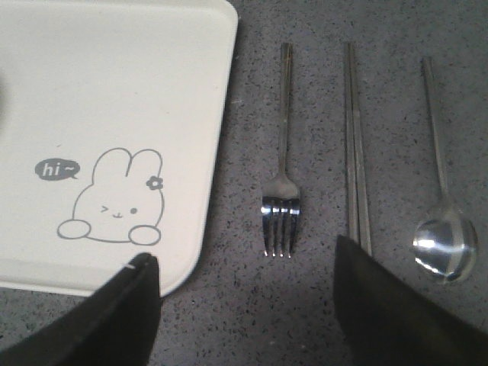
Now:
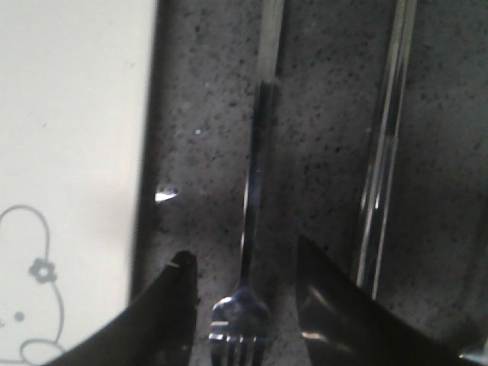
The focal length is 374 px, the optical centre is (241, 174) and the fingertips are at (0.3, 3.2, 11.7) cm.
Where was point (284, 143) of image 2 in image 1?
[298, 119]
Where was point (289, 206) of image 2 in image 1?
[304, 149]
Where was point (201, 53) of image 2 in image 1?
[251, 84]
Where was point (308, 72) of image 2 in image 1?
[306, 90]
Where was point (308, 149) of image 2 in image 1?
[311, 121]
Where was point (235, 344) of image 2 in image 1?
[279, 215]
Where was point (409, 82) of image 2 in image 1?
[359, 92]
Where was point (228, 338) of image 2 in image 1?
[273, 210]
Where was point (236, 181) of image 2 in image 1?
[272, 137]
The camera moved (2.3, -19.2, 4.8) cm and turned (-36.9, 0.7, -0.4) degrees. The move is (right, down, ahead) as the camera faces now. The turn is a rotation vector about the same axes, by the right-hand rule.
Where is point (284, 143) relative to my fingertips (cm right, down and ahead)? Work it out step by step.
Match in image 1: (298, 119)
Lens distortion: small
With the camera's turn undone = (298, 119) rotated by (36.9, -0.7, 0.4) degrees = (317, -202)
Parallax in y = -202 - 143 = -345 px
Pixels from centre = -202 - 174 = -376 px
Depth = (focal length · move down - pixels from centre · move ahead) / parallax = (374 · (-19.2) - (-376) · 4.8) / (-345) = (-7180.8 - (-1804.8)) / (-345) = -5376 / (-345) = 15.6 cm
Right of the camera = (x - centre x) · depth / focal length = (284 - 241) · 15.6 / 374 = 1.8 cm
Down from the camera = (y - centre y) · depth / focal length = (143 - 174) · 15.6 / 374 = -1.3 cm
Offset = (right, down, depth) - fingertips = (1.8, -1.3, 15.6) - (0.3, 3.2, 11.7) = (1.5, -4.5, 3.9) cm
Between the fingers? no
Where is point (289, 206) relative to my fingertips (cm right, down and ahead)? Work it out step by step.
Match in image 1: (304, 149)
Lens distortion: small
With the camera's turn undone = (304, 149) rotated by (36.9, -0.7, 0.4) degrees = (320, -147)
Parallax in y = -147 - 206 = -353 px
Pixels from centre = -147 - 174 = -321 px
Depth = (focal length · move down - pixels from centre · move ahead) / parallax = (374 · (-19.2) - (-321) · 4.8) / (-353) = (-7180.8 - (-1540.8)) / (-353) = -5640 / (-353) = 16.0 cm
Right of the camera = (x - centre x) · depth / focal length = (289 - 241) · 16.0 / 374 = 2.1 cm
Down from the camera = (y - centre y) · depth / focal length = (206 - 174) · 16.0 / 374 = 1.4 cm
Offset = (right, down, depth) - fingertips = (2.1, 1.4, 16.0) - (0.3, 3.2, 11.7) = (1.8, -1.8, 4.3) cm
Between the fingers? no
